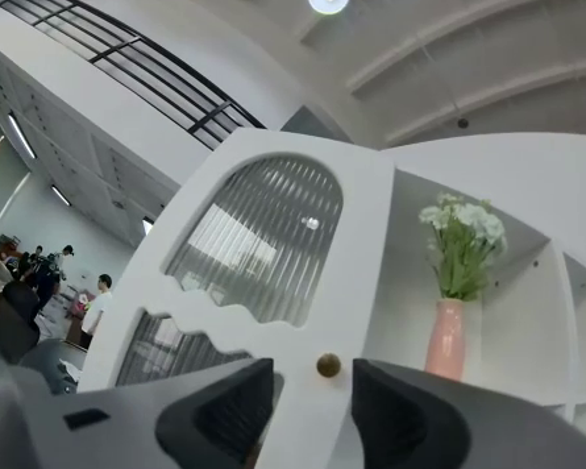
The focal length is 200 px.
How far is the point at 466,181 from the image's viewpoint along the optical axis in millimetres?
918

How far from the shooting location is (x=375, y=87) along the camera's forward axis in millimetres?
3548

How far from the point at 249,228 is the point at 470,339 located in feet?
1.860

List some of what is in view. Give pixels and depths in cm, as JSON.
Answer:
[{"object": "knob", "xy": [327, 368], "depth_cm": 13.5}, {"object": "pink vase", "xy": [451, 333], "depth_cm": 21.7}]

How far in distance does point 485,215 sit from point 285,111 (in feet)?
10.631

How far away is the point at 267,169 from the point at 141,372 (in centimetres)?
30.9

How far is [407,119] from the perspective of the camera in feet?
12.403

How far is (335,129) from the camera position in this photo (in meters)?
3.417

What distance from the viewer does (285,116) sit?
2.830m

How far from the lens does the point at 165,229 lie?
0.818ft

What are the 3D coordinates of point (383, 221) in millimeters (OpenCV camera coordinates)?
(114, -18, 236)

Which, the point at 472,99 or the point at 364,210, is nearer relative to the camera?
the point at 364,210

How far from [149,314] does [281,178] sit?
24.4cm

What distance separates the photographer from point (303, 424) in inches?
4.98

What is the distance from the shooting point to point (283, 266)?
0.215 meters

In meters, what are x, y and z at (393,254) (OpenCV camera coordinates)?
(0.244, 0.046, 0.447)

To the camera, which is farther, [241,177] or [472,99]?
[472,99]

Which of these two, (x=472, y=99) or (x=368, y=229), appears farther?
(x=472, y=99)
